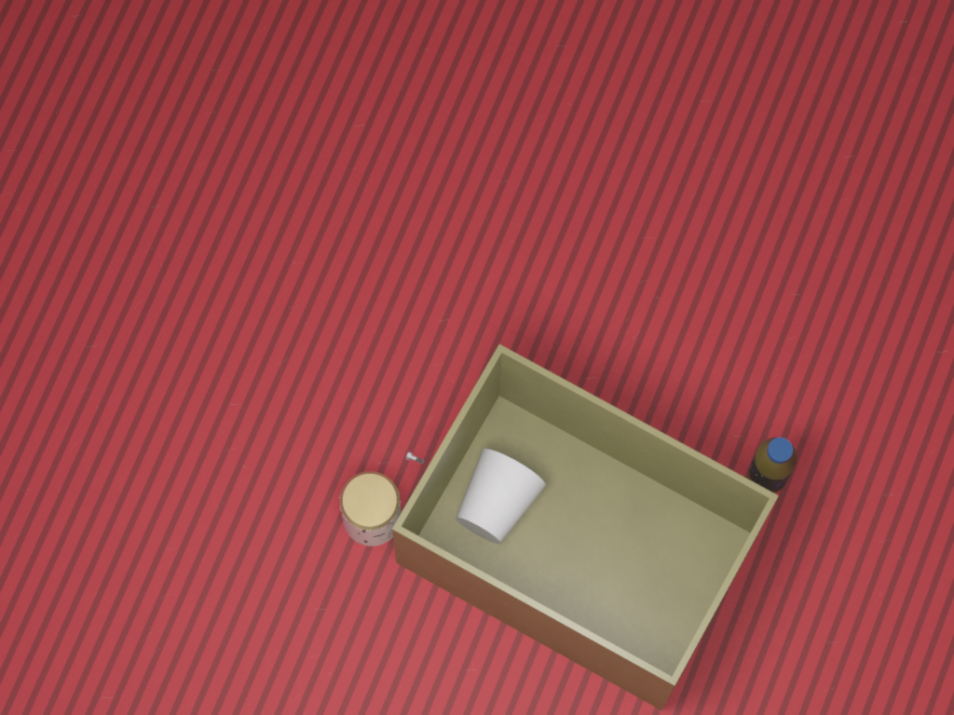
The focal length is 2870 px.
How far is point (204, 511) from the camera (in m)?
3.623
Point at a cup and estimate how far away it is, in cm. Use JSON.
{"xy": [497, 495], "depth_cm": 354.1}
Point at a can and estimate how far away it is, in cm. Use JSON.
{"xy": [370, 507], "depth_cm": 351.3}
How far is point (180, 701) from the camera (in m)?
3.562
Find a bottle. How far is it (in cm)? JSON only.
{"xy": [773, 464], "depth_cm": 351.8}
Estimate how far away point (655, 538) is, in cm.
361.5
